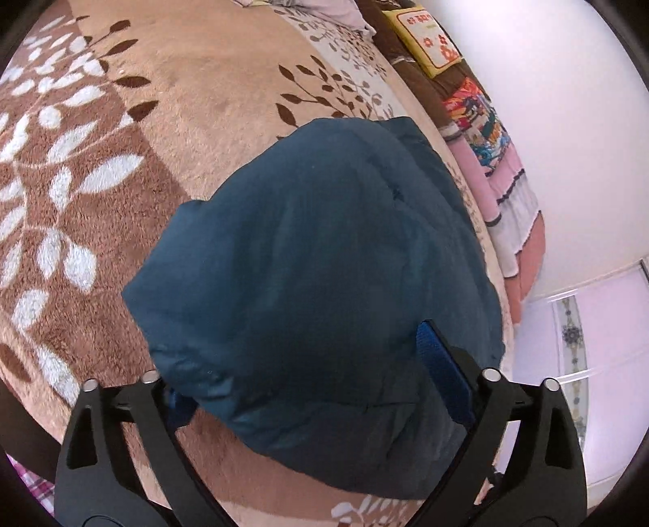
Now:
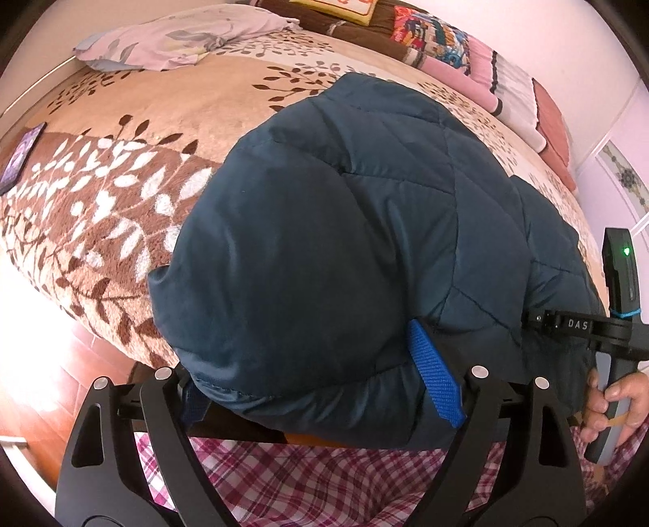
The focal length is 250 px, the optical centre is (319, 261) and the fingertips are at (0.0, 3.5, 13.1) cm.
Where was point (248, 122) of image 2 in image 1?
[236, 110]
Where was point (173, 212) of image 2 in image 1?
[64, 207]
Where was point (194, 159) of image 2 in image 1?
[133, 131]
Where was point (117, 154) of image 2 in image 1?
[72, 69]
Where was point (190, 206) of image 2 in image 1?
[87, 207]
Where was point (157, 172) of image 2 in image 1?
[83, 126]
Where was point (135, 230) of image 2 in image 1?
[20, 205]
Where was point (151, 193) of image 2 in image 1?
[58, 157]
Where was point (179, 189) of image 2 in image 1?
[88, 172]
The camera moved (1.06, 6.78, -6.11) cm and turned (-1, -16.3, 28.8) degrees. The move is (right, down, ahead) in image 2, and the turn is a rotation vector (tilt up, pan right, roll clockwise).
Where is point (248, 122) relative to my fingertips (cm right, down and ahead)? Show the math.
In image 1: (236, 110)
Lens distortion: too large to triangulate
Estimated depth: about 23.1 cm
Right of the camera: about -7.6 cm
Down from the camera: about -15.0 cm
Offset = (right, down, depth) - fingertips = (-7.6, -15.0, 23.1) - (0.0, 3.5, 13.1) = (-7.6, -18.5, 10.0) cm
Would the fingertips close on that exact spot? no
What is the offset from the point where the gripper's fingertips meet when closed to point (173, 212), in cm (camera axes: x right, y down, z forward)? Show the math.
In image 1: (64, 207)
Lens distortion: too large to triangulate
Estimated depth: about 16.5 cm
Right of the camera: about -11.1 cm
Down from the camera: about -3.8 cm
Offset = (right, down, depth) - fingertips = (-11.1, -3.8, 16.5) - (0.0, 3.5, 13.1) = (-11.1, -7.3, 3.4) cm
Would the fingertips close on that exact spot? no
